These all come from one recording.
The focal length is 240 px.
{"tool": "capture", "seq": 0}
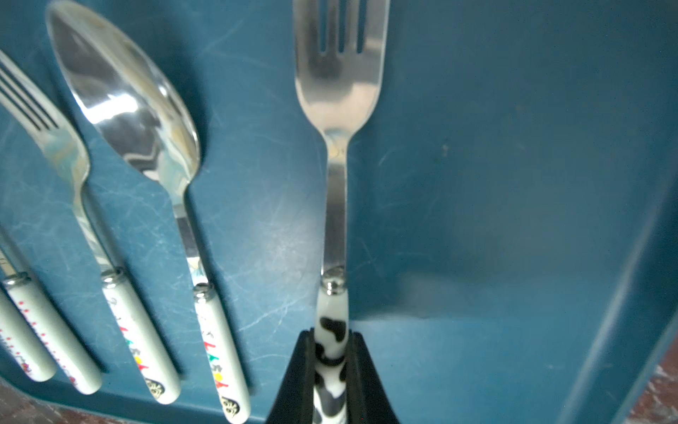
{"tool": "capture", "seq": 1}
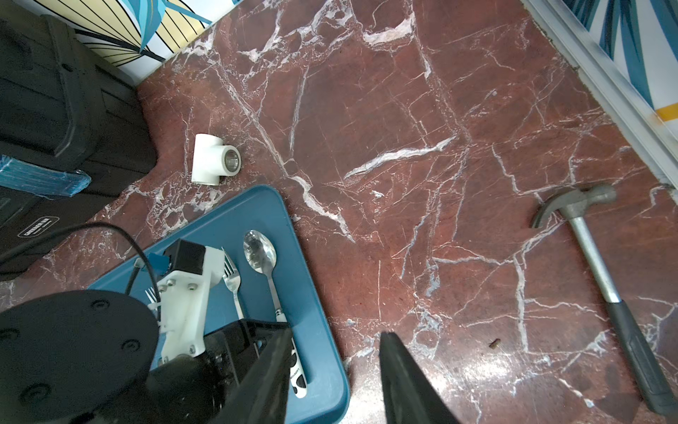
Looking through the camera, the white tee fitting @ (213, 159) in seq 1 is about 306 millimetres away.
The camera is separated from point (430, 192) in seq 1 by 263 millimetres.
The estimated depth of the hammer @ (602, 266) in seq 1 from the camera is 204 millimetres.
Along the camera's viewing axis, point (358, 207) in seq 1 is 283 millimetres out.
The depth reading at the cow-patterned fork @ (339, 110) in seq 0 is 68 millimetres.
